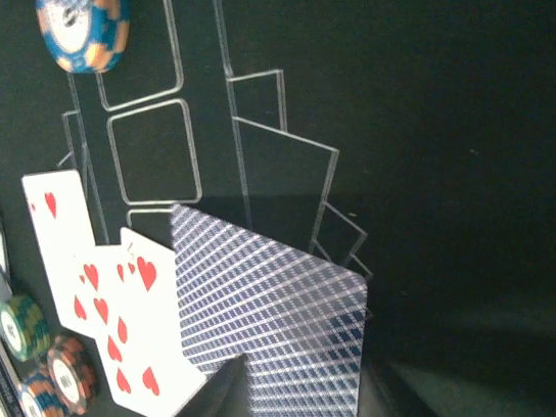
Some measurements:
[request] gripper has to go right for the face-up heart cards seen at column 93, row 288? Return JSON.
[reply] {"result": false}
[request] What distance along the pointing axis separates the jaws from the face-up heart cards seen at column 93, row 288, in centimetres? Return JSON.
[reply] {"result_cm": 8.9}
